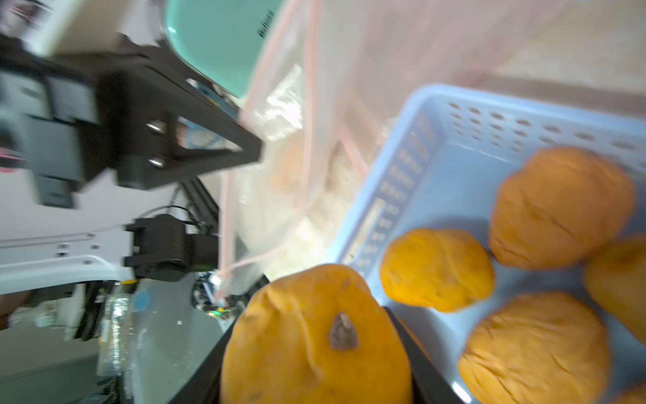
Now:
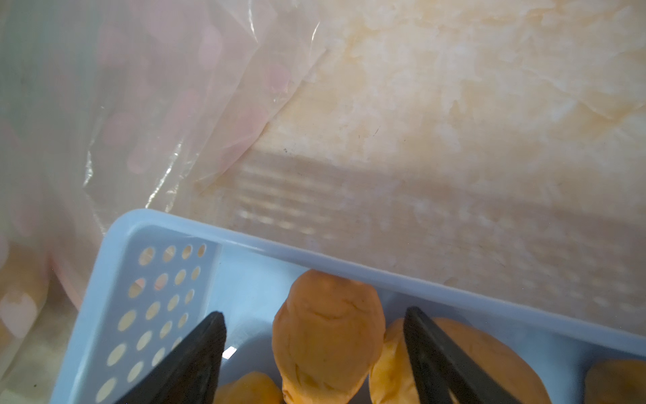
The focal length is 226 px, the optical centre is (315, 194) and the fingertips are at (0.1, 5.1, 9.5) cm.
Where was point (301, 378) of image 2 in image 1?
[527, 213]
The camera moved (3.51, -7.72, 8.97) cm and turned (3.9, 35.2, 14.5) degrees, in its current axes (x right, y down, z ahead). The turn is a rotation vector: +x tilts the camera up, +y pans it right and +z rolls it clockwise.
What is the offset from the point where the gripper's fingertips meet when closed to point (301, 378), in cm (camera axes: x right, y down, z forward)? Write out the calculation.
Same point in image 1: (527, 213)
Lens distortion: small
Without the rotation = (527, 213) rotated by (-3.9, -35.2, -14.5) degrees = (348, 197)
Disparity in y = 197 − 378 = -181 px
Pixels from centre = 197 − 194 = 3 px
Depth = (focal length × move down − pixels from centre × move ahead) ÷ disparity = (226 × (-7.72) − 3 × 8.97) ÷ (-181) = (-1744.72 − 26.91) ÷ (-181) = -1771.63 ÷ (-181) = 9.8 cm
Right of the camera ≈ -0.6 cm
Down from the camera ≈ 7.4 cm
From the fingertips = (right, down, depth) − fingertips = (-0.6, 7.4, 9.8) − (0.1, 5.1, 9.5) = (-0.7, 2.3, 0.3) cm
Between the fingers? no
